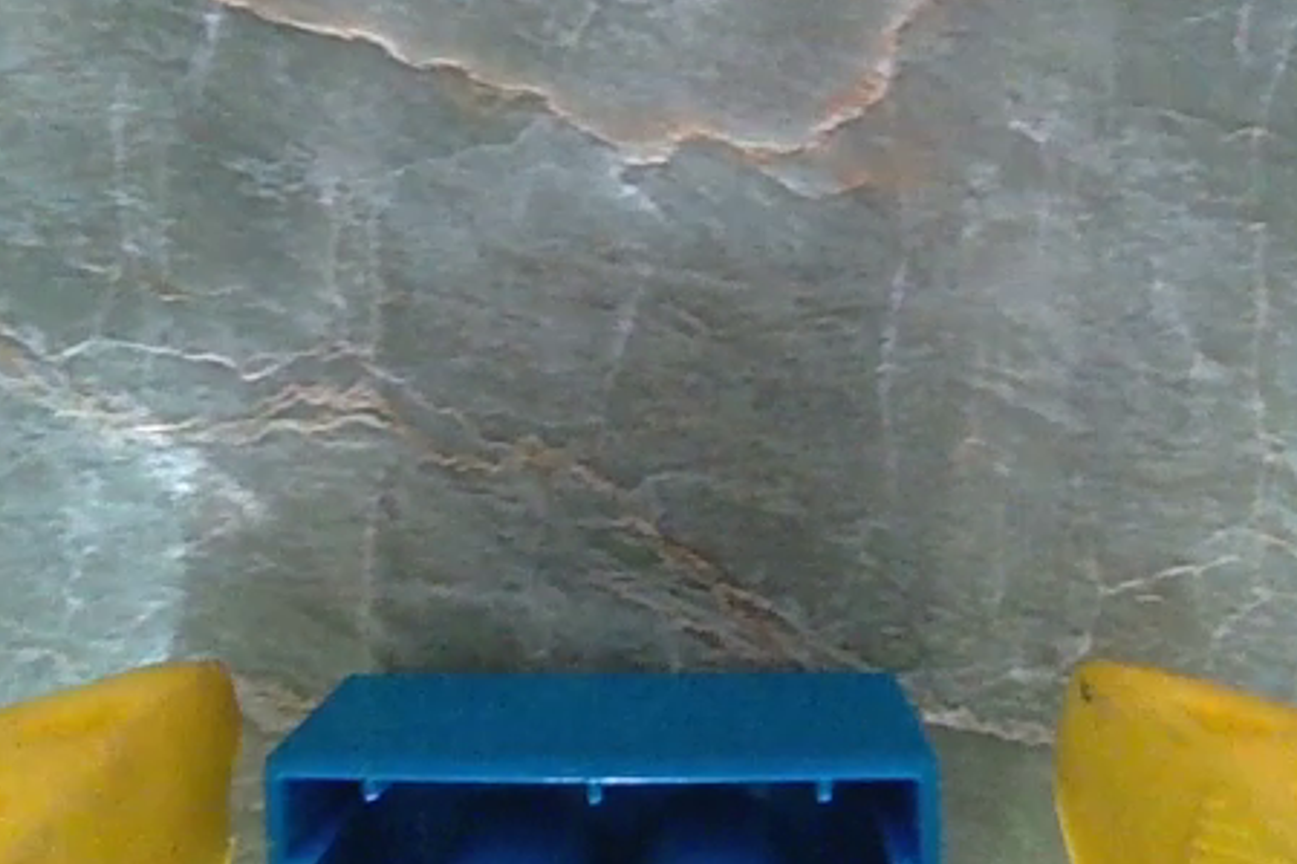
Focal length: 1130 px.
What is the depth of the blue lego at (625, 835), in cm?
8.1
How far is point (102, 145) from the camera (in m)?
0.105
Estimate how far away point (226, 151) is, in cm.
10.4
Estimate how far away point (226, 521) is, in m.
0.103
